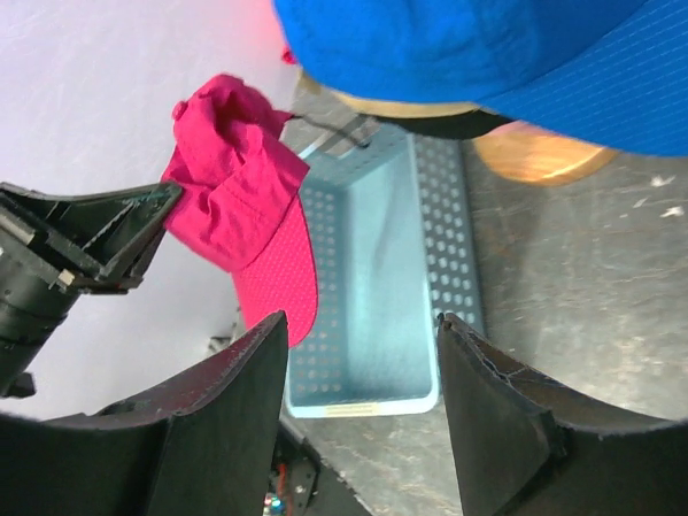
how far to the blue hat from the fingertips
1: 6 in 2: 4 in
1
